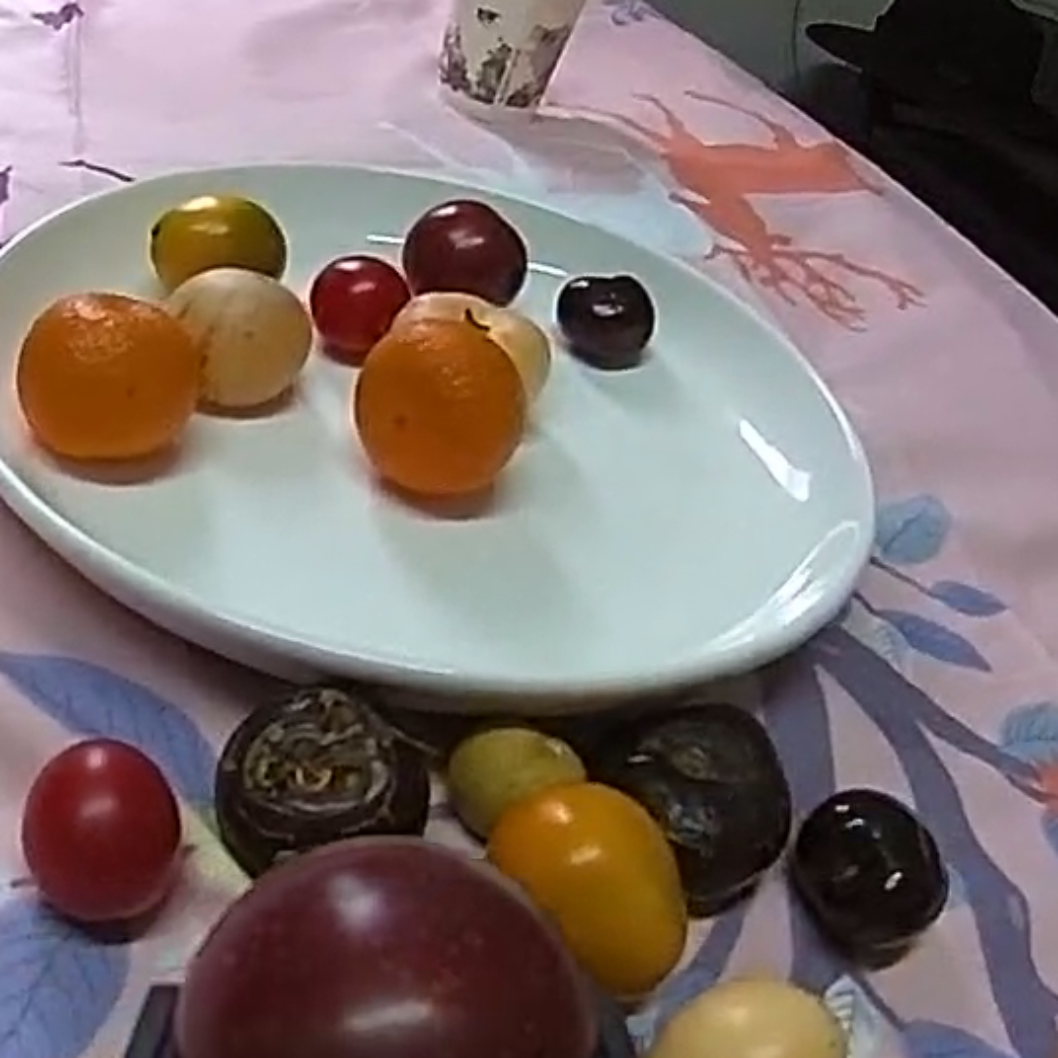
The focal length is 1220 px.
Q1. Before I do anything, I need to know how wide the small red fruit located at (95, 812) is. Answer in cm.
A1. 2.8 cm

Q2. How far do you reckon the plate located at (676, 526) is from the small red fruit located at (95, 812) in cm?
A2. 19.3 cm

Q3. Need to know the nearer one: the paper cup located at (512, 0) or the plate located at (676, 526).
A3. the plate

